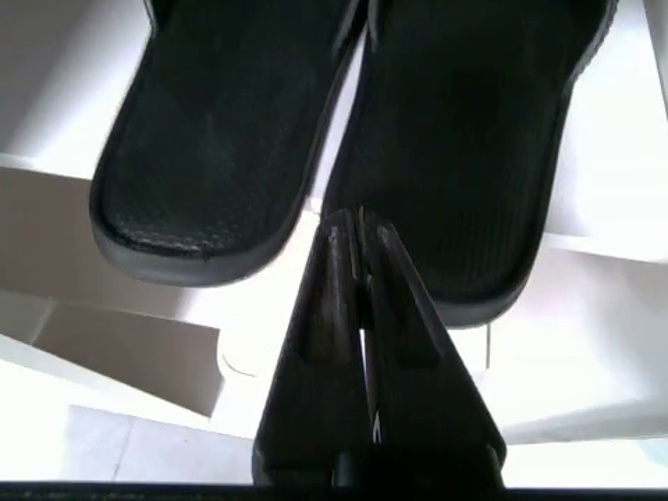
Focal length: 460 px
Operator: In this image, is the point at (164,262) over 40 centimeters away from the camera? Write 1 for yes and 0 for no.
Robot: 0
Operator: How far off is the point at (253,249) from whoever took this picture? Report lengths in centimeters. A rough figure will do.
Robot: 20 centimeters.
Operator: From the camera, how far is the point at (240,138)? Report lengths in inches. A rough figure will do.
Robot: The point at (240,138) sits about 9 inches away.
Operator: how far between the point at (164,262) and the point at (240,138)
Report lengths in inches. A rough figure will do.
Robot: 3 inches or so.
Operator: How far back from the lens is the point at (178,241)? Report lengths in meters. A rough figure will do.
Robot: I'd say 0.21 meters.
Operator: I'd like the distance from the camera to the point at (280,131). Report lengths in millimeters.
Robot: Approximately 227 millimeters.
